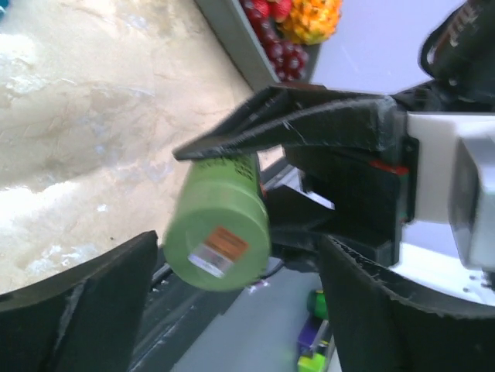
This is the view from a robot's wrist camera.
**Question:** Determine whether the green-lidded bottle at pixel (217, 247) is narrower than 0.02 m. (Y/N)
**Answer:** N

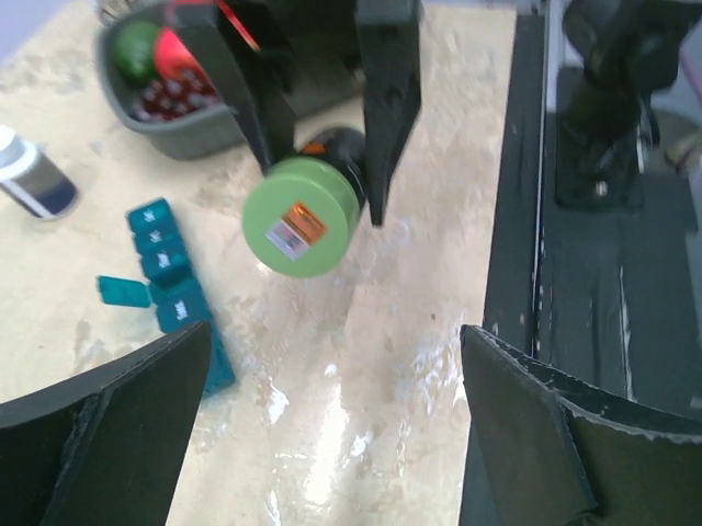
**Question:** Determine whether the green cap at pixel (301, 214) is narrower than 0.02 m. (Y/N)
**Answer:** N

